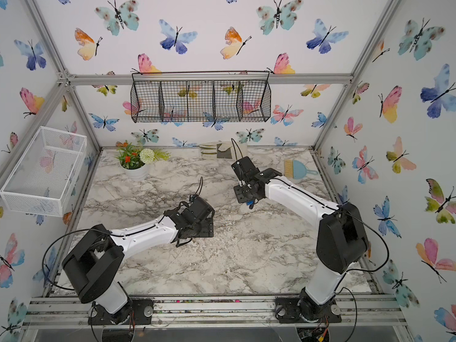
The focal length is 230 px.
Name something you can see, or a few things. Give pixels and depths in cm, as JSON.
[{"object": "potted flower plant", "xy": [129, 156], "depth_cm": 97.7}, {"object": "blue dustpan brush", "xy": [293, 169], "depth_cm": 113.8}]
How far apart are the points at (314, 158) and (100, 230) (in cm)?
113.4
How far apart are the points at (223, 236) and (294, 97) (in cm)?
70.3
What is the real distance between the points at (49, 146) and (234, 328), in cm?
88.2
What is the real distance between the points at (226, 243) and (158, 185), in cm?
40.8
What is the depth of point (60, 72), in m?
0.912
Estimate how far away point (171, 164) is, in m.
1.170
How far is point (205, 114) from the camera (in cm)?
112.6
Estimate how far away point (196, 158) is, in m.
1.192
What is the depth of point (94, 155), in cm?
125.9
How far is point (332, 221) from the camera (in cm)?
47.5
